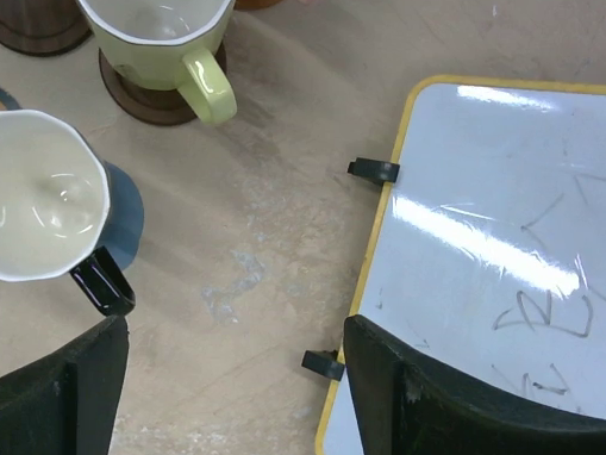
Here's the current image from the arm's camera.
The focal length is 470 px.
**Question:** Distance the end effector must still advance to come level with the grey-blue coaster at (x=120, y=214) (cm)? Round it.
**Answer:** Approx. 17 cm

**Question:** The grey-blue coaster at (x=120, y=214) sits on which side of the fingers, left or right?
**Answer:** Left

